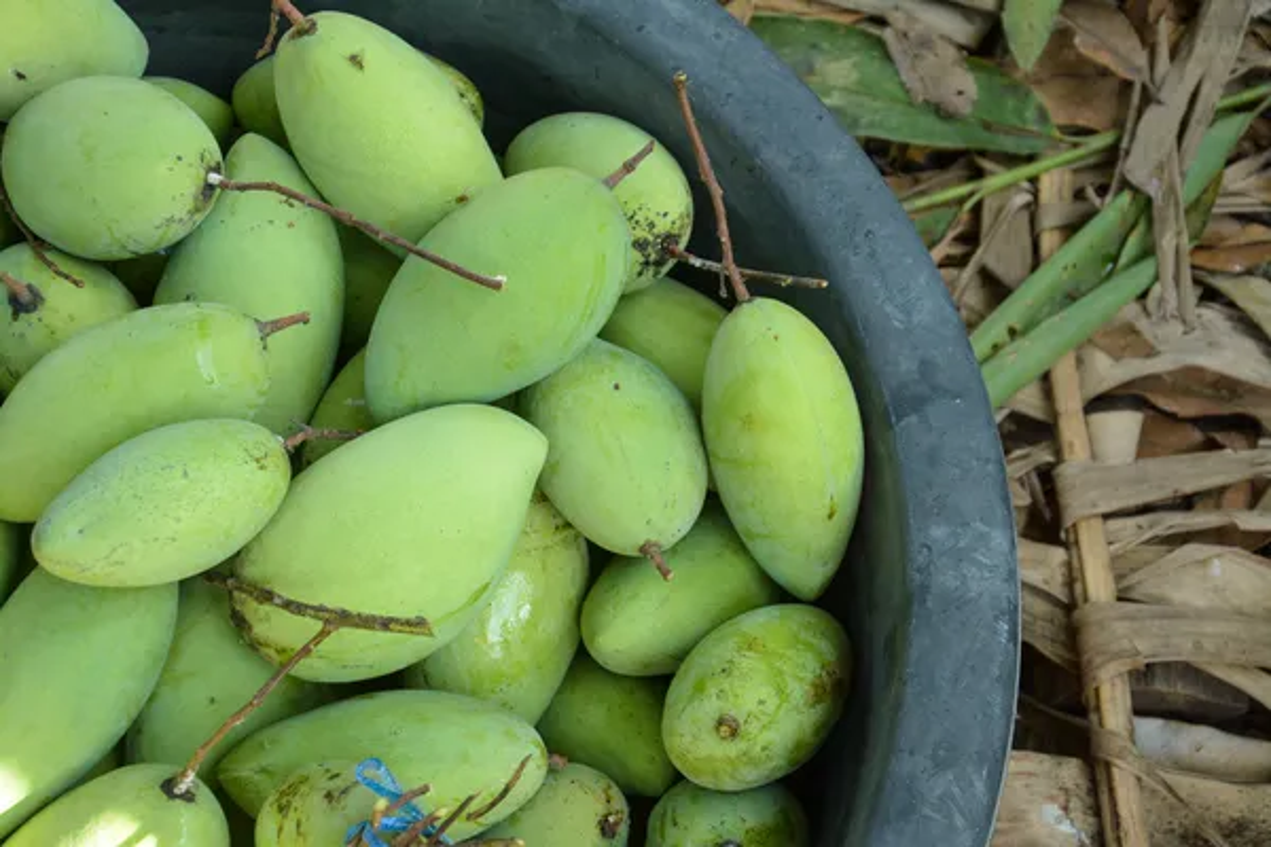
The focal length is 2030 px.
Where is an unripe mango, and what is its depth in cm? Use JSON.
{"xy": [405, 748], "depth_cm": 74.3}
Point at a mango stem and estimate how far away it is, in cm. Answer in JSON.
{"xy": [359, 225], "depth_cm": 79.1}
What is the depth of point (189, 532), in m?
0.711
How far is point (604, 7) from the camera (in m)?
0.876
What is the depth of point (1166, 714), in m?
1.094
